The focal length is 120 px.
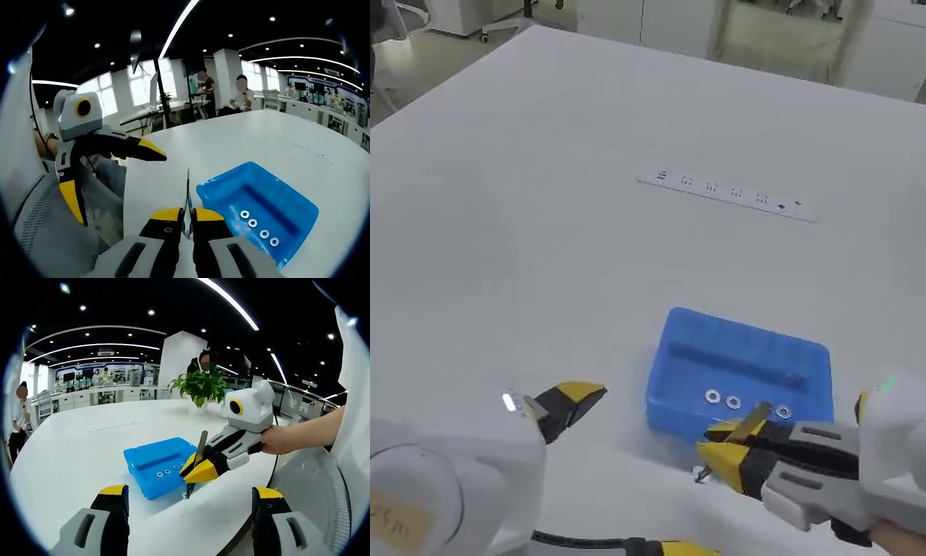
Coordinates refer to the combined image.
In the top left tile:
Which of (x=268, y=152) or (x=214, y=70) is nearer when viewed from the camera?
(x=268, y=152)

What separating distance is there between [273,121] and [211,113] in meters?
1.95

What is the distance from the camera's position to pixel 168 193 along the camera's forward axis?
0.24 m

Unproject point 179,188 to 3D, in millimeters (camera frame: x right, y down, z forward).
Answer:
(-15, 90, 257)

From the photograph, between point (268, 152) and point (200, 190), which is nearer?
point (200, 190)

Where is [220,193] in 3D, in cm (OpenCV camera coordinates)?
(5.9, 8.2, 20.0)

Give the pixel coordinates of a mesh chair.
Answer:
(47, 226)

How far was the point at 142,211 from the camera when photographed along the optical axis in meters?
0.21

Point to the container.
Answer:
[289,202]

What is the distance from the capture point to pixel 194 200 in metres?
0.22

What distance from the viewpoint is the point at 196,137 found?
515 mm

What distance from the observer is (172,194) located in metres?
0.24

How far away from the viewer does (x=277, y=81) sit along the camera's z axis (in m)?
4.31

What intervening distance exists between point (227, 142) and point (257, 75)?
5716 mm

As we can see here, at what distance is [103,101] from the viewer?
3.32 meters

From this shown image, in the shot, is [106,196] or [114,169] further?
[114,169]

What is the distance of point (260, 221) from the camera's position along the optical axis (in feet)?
0.47

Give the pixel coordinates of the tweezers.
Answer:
(188, 194)

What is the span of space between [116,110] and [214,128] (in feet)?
13.66

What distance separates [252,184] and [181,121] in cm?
266.9
